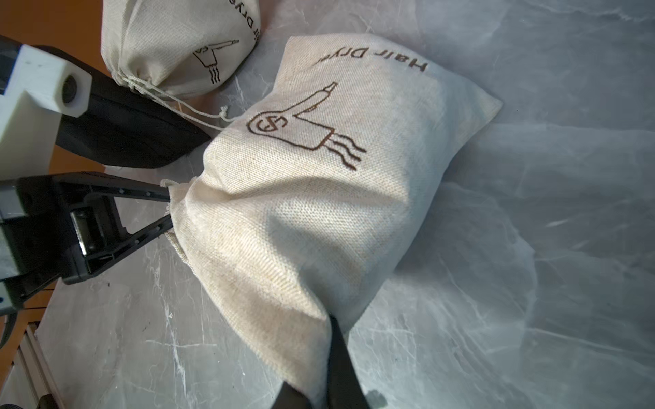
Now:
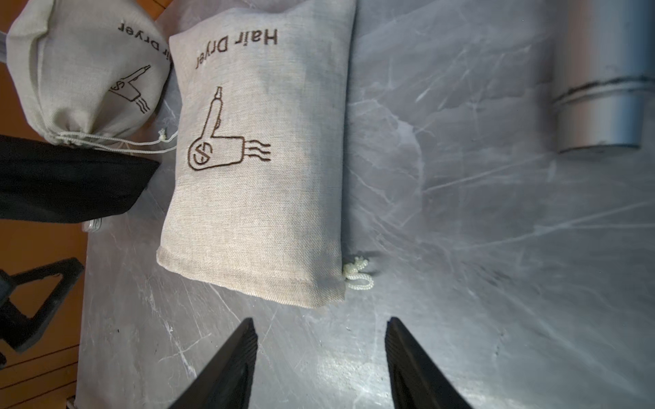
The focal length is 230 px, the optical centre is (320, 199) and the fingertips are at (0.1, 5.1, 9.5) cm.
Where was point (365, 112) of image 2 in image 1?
[477, 206]
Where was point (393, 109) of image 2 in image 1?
[514, 220]
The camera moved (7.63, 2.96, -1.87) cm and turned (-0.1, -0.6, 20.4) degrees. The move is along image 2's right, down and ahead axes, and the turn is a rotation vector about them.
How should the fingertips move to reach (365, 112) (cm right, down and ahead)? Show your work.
Same point in image 1: (477, 206)
Lens distortion: small
Corrected for the turn = (477, 206) rotated by (0.1, 0.6, -20.4) degrees = (473, 150)
Parallax in x = 473 - 365 = 108 px
Pixels from centre = 473 - 320 = 153 px
Depth = (focal length · move right - pixels from centre · move ahead) / parallax = (230 · 7.63 - 153 · (-1.87)) / 108 = (1754.9 - (-286.11)) / 108 = 2041.01 / 108 = 18.9 cm
Right of the camera ≈ 3.7 cm
Down from the camera ≈ -6.7 cm
From the fingertips = (right, down, depth) - fingertips = (3.7, -6.7, 18.9) - (0.1, 5.1, 9.5) = (3.6, -11.8, 9.4) cm
If I closed now, would that point be between the fingertips? no
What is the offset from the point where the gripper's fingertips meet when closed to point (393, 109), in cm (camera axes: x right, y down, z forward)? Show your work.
Same point in image 1: (514, 220)
Lens distortion: small
Corrected for the turn = (514, 220) rotated by (0.1, 0.6, -20.4) degrees = (513, 150)
Parallax in x = 513 - 393 = 120 px
Pixels from centre = 513 - 320 = 193 px
Depth = (focal length · move right - pixels from centre · move ahead) / parallax = (230 · 7.63 - 193 · (-1.87)) / 120 = (1754.9 - (-360.91)) / 120 = 2115.81 / 120 = 17.6 cm
Right of the camera ≈ 5.6 cm
Down from the camera ≈ -6.4 cm
From the fingertips = (right, down, depth) - fingertips = (5.6, -6.4, 17.6) - (0.1, 5.1, 9.5) = (5.5, -11.5, 8.1) cm
If I closed now, would that point be between the fingertips? no
